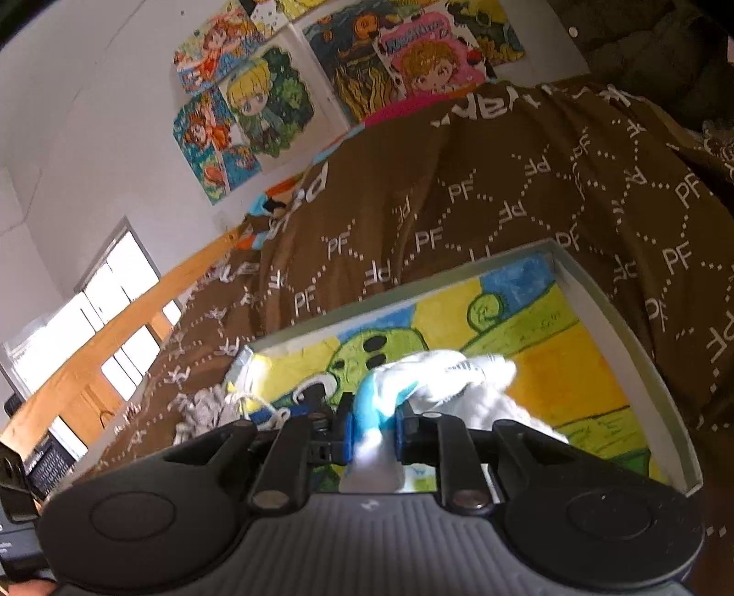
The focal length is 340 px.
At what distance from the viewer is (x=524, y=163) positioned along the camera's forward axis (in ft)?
1.096

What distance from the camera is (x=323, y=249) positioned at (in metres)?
0.418

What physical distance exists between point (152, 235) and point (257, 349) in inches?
45.86

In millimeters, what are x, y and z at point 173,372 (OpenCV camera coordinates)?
(-252, 68, 377)

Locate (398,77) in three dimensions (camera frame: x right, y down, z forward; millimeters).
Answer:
(68, -614, 704)

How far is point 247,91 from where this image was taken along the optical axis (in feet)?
2.625

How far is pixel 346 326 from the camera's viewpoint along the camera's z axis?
350 millimetres

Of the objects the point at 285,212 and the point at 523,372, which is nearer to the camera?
the point at 523,372

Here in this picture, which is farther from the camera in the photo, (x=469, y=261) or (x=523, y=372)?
(x=469, y=261)

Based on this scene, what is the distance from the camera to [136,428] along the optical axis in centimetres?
31.4

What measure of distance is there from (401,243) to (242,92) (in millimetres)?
855

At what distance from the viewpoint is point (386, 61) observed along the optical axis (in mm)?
693

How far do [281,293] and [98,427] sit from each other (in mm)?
388

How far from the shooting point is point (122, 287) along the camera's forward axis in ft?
4.696

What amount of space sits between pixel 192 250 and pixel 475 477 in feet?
4.391

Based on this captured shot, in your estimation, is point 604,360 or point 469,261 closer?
point 604,360

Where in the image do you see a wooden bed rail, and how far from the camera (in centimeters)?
(115,335), 47.6 centimeters

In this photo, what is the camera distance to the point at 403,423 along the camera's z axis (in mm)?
102

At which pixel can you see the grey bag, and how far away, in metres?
[207,408], 0.301 metres
